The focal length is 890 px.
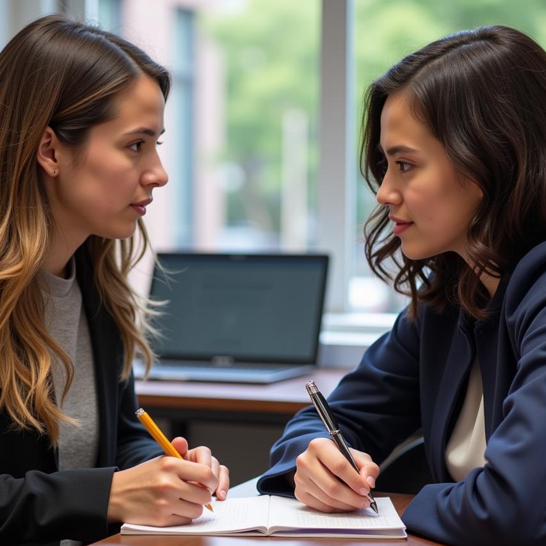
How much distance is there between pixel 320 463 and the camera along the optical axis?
1183mm

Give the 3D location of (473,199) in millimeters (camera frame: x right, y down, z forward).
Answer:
(288, -106, 1282)

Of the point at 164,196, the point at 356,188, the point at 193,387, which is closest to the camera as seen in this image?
the point at 193,387

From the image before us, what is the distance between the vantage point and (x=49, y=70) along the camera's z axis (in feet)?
4.59

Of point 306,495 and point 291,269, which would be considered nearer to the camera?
point 306,495

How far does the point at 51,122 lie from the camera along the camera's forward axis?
1.42 meters

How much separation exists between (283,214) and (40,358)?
792 inches

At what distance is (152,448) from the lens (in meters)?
1.61

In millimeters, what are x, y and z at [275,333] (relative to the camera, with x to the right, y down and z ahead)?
(8, 167, 2489)

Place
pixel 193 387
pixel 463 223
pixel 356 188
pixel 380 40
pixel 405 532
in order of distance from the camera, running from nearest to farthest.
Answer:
pixel 405 532, pixel 463 223, pixel 193 387, pixel 356 188, pixel 380 40

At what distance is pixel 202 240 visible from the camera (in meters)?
20.9

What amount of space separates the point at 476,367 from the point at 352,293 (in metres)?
1.55

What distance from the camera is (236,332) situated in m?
2.53

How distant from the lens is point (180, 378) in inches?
93.2

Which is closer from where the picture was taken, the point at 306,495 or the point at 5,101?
the point at 306,495

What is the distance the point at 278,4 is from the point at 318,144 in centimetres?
2001

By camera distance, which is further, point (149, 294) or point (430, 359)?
point (149, 294)

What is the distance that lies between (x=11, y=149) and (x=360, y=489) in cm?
75

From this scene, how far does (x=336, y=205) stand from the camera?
9.12 feet

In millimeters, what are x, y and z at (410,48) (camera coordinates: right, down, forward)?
(238, -388, 1543)

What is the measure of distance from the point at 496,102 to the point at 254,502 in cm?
64

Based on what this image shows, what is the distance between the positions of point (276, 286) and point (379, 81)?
1203 mm

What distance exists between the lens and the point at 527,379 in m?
1.06
